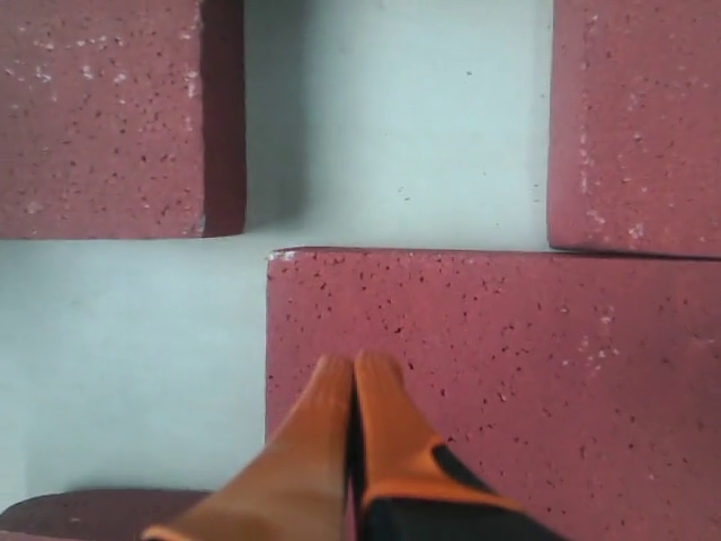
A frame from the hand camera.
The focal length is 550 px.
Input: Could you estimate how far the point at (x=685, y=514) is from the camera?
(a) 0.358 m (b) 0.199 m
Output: b
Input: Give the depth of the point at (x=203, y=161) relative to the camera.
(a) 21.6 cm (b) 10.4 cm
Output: a
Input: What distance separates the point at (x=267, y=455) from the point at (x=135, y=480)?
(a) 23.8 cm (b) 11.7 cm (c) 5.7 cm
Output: a
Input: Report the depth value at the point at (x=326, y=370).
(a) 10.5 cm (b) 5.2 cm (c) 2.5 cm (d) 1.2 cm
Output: a
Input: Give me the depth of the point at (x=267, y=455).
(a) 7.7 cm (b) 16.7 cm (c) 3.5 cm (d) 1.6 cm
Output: a
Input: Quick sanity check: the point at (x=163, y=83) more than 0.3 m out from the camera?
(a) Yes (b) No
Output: b
